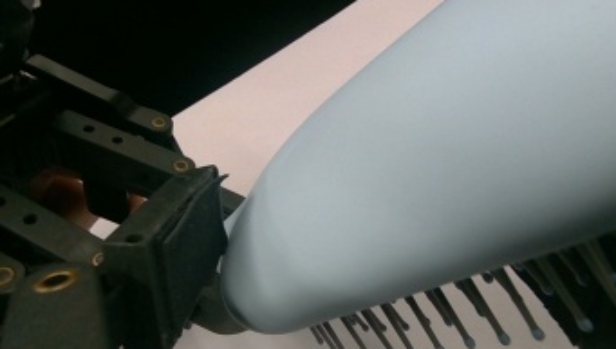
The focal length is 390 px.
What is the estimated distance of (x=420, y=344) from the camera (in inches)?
6.27

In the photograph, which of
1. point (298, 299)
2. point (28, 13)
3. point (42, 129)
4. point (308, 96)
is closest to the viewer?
point (298, 299)

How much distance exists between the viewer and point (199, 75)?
104.5 cm

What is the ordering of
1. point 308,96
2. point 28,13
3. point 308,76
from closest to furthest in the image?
point 28,13, point 308,96, point 308,76

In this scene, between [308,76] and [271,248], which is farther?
[308,76]

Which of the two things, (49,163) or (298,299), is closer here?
(298,299)

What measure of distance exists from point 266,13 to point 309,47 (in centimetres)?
74.2

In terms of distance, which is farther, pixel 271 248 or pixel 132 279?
pixel 271 248

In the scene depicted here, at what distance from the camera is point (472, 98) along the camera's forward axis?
0.177ft

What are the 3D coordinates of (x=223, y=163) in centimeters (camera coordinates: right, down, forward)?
(-7.0, -0.9, 33.2)

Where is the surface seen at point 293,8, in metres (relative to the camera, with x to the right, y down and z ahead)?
(-0.041, -0.497, 1.183)

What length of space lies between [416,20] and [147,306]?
418mm

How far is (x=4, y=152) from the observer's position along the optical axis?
12.6 cm

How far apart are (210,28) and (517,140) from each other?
1082 mm

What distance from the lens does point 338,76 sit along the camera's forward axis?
37.7 centimetres

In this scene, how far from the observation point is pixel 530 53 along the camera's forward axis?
1.92 inches

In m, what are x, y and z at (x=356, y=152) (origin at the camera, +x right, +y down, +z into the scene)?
(0.009, -0.004, 0.069)

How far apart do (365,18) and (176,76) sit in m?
0.674

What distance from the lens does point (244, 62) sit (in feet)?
3.674

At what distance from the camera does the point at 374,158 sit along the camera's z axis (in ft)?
0.217

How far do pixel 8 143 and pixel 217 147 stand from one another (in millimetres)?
232

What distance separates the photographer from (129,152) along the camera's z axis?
5.36 inches

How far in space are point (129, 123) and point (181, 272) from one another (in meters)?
0.094
